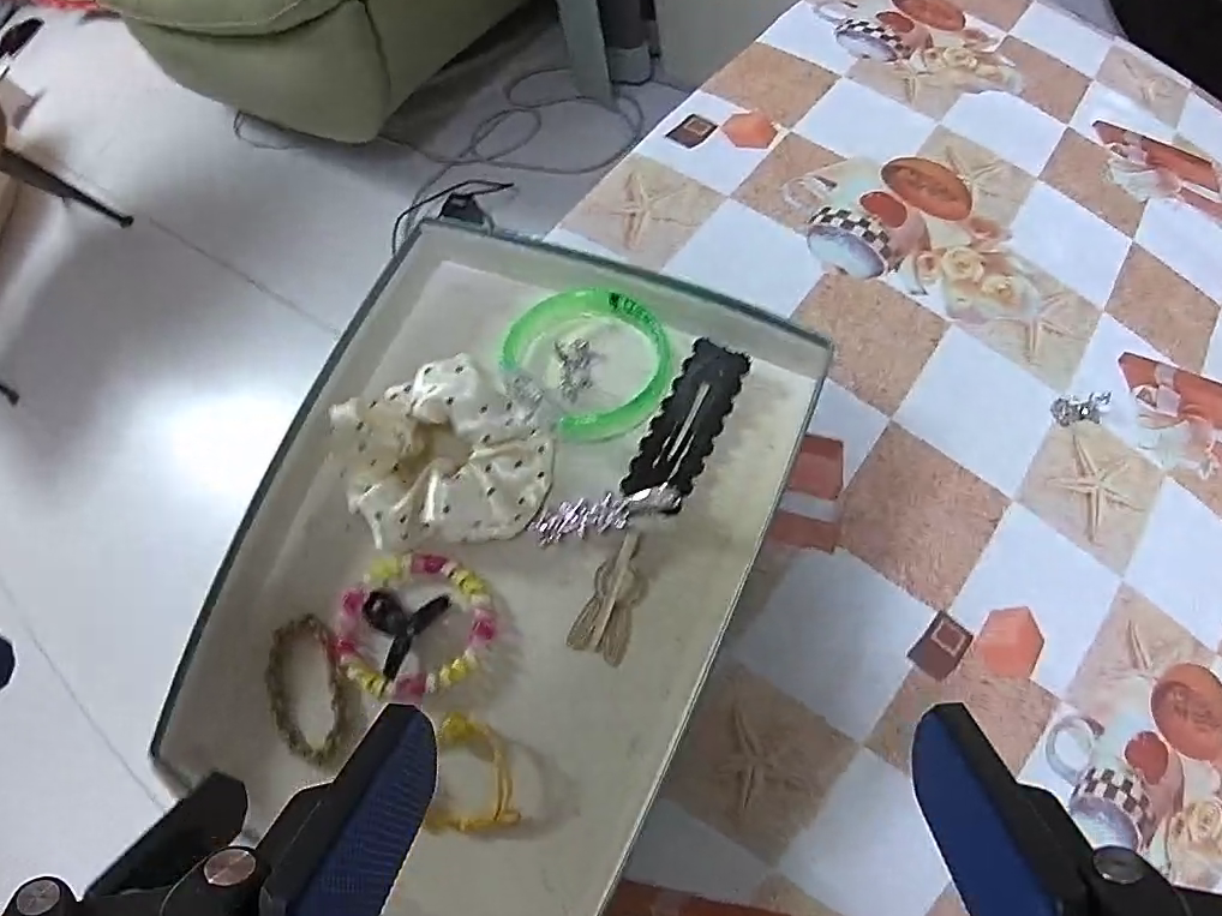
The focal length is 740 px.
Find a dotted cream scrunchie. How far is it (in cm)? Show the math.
Pixel: (414, 486)
Endpoints: (346, 476), (547, 432)
Apparent size = sqrt((547 - 346)**2 + (476 - 432)**2) = 206 px
Actual size ~ 8.9 cm
Distance from the camera = focal length * actual size / apparent size = 740 * 8.9 / 206 = 32.0 cm
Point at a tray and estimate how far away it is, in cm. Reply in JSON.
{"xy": [508, 903], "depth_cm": 27.2}
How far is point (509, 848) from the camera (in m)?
0.28
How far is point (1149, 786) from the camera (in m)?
0.27
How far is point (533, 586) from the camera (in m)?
0.31
